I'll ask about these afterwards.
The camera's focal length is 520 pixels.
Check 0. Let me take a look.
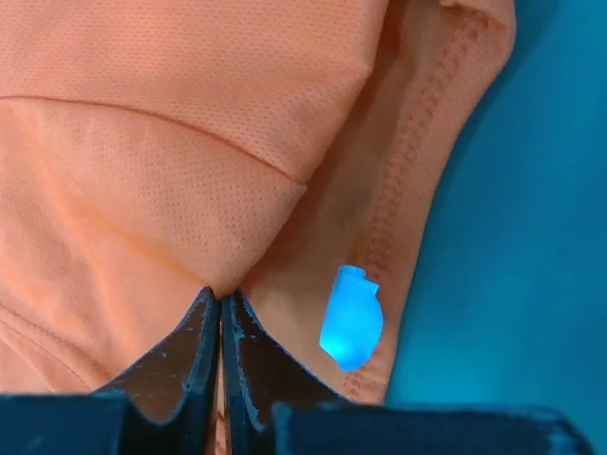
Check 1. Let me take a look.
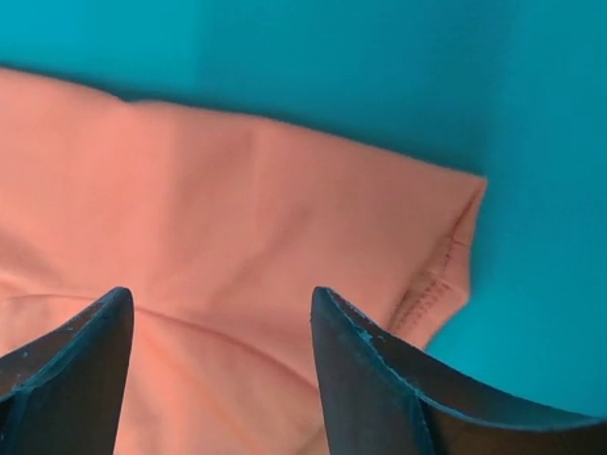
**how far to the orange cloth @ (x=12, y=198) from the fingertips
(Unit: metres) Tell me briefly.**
0.151m.

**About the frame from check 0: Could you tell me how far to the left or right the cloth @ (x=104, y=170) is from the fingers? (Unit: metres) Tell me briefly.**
Something like 0.033m left.

